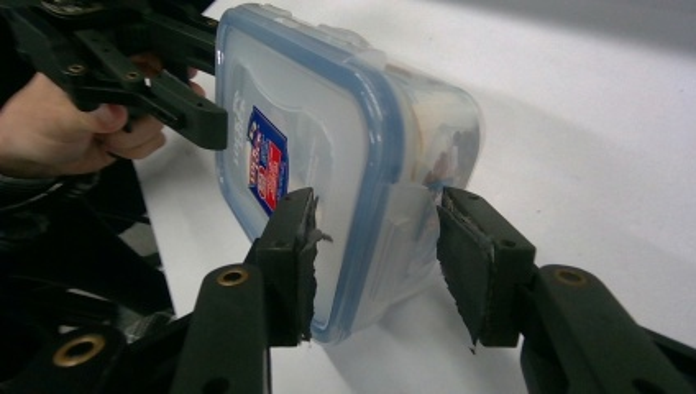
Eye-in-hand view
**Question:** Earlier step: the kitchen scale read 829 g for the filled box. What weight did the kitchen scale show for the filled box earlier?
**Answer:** The scale showed 829 g for the filled box.

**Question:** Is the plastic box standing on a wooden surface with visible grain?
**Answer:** No, the surface under the box is plain white.

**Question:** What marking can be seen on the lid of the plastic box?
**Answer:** The lid has a blue and red label with white lettering on it.

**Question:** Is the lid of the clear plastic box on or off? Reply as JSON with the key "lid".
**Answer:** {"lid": "on"}

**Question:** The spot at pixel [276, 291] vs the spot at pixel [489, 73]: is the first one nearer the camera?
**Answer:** Yes.

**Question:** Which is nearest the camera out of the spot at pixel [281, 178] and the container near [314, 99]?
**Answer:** The container near [314, 99].

